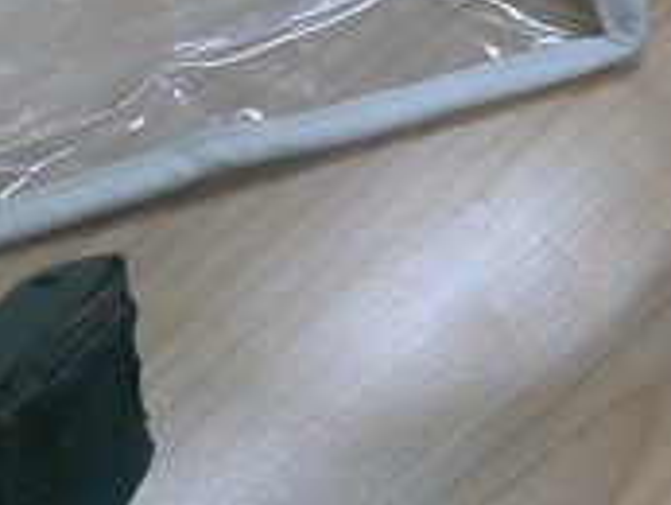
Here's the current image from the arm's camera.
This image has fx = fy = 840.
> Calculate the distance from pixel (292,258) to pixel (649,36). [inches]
Close to 4.3 inches.
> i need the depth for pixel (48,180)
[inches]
Roughly 7.1 inches from the viewpoint.
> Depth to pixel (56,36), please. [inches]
Roughly 8.0 inches from the viewpoint.
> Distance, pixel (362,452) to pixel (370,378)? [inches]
roughly 0.6 inches
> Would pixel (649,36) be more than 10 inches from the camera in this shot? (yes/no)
No.
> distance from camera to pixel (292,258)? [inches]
Roughly 6.8 inches.
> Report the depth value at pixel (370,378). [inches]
Maybe 6.2 inches.
